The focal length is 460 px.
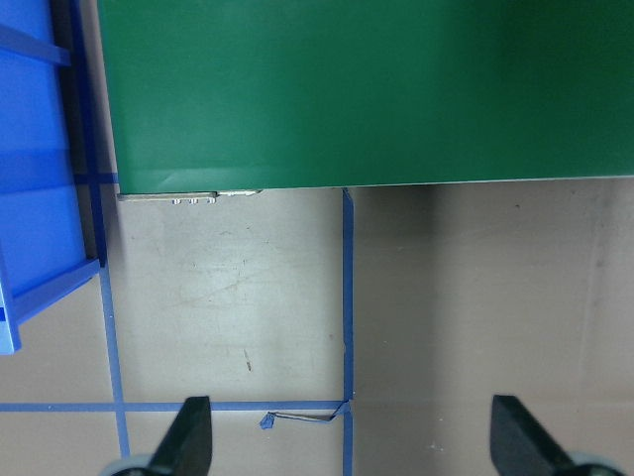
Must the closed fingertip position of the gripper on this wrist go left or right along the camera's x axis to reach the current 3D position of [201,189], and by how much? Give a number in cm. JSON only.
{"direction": "left", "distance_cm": 10.7}

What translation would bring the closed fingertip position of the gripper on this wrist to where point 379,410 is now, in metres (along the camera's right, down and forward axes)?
(0.051, 0.120, 0.320)

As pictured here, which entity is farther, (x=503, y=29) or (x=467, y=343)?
(x=467, y=343)

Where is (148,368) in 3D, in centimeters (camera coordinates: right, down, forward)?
(-17.6, 13.2, 47.2)

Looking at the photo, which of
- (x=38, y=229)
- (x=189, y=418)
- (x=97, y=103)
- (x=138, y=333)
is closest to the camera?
(x=189, y=418)

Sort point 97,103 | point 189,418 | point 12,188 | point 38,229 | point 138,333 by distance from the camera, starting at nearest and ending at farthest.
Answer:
point 189,418
point 12,188
point 38,229
point 97,103
point 138,333

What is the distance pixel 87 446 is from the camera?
0.49 meters

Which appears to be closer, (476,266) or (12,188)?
(12,188)

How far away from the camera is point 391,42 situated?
34.3cm

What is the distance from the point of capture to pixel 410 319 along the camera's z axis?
18.10 inches

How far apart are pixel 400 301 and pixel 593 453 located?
27.4 centimetres

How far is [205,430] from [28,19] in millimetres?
379

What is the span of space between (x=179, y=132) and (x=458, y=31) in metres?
0.22

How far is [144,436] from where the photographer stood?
487mm

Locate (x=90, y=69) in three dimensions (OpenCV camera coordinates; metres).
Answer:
(-0.205, -0.152, 0.411)

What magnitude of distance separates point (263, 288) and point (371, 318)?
4.44 inches

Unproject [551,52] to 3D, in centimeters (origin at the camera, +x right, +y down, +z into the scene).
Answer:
(17.4, -14.1, 34.4)

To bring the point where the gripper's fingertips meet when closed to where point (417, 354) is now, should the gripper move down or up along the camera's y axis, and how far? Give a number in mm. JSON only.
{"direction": "down", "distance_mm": 59}

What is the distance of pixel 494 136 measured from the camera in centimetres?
35.7

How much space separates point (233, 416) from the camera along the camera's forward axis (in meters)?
0.48

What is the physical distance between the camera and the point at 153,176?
0.36m

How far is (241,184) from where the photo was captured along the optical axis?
36.5 cm

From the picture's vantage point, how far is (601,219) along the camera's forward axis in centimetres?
43.8

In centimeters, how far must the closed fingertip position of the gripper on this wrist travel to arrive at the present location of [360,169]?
23.3

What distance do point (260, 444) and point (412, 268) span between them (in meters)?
0.25

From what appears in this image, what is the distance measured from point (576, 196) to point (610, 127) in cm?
9.3

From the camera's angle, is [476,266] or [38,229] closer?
[38,229]
